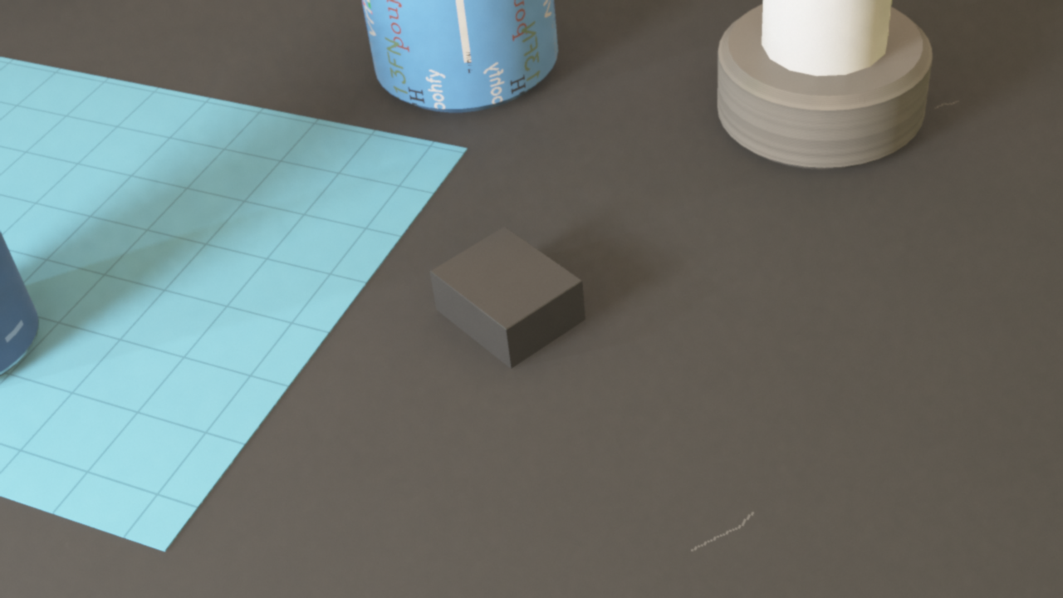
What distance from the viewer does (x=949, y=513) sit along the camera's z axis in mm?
413

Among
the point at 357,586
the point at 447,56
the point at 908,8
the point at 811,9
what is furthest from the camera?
the point at 908,8

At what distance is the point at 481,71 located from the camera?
0.57 metres

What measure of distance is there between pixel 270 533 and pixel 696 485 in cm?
13.5

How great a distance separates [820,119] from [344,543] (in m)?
0.24

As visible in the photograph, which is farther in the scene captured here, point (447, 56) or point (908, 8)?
point (908, 8)

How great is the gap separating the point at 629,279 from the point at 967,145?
154 millimetres

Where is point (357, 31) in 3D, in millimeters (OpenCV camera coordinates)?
(-83, -127, 649)

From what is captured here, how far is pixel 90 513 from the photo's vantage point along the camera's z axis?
1.445ft

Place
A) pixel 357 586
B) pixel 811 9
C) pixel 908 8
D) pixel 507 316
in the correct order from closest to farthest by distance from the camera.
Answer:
pixel 357 586 < pixel 507 316 < pixel 811 9 < pixel 908 8

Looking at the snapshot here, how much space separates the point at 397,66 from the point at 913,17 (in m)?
0.23

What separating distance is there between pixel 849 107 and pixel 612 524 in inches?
7.74

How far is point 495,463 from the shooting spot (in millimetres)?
443

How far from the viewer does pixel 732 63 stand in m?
0.54

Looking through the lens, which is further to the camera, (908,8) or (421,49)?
(908,8)

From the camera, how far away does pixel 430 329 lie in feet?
1.61

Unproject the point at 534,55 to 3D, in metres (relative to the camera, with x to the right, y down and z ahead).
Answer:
(0.001, -0.104, 0.583)

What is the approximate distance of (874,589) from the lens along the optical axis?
0.40m

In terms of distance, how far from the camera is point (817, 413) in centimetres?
44.7

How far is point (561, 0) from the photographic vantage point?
2.147 ft

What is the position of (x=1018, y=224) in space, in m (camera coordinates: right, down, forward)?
(0.181, -0.028, 0.507)

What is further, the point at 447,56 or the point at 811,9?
the point at 447,56

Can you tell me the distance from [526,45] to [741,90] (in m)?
0.10
